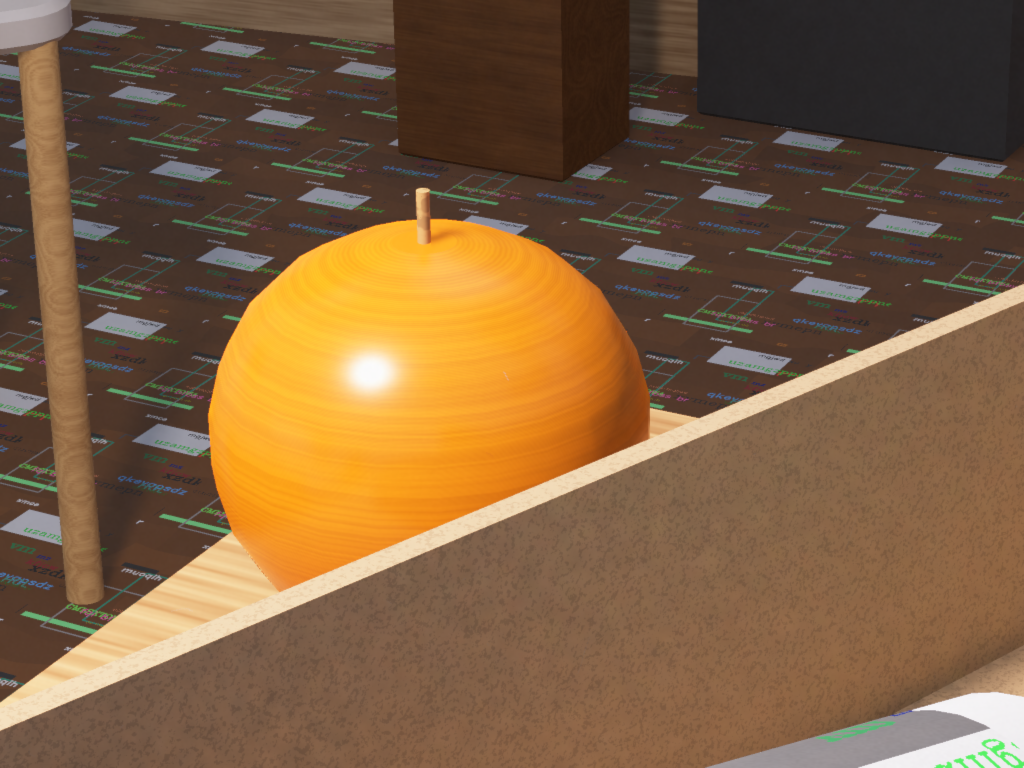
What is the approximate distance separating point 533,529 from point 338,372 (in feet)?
0.273

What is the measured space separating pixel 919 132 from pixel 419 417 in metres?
2.604

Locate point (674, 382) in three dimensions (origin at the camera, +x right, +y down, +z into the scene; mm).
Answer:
(139, -1, 2590)

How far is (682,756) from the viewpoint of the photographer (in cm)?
51.2

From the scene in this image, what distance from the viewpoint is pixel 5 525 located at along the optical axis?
236.9cm

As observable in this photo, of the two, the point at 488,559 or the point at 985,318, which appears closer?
the point at 488,559

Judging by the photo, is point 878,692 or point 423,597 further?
point 878,692

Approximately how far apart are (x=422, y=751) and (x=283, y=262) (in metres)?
2.402

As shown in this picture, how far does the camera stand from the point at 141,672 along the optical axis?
0.425 metres

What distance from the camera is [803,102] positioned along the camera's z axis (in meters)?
3.145

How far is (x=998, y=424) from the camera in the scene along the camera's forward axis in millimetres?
545

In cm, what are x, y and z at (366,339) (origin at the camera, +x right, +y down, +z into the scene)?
(-2.6, -0.8, 54.3)

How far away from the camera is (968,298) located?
9.006 ft

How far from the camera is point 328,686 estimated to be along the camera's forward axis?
0.450 metres

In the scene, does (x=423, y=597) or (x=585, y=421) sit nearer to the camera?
(x=423, y=597)

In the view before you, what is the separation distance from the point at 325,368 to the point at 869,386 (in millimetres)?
98

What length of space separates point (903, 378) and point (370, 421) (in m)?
0.094

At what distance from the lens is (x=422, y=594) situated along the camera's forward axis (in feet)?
1.503

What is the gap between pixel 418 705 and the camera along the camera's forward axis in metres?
0.465

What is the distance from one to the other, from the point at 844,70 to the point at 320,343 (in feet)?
8.554

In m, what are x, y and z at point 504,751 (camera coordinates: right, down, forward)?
(-0.001, 0.058, 0.481)
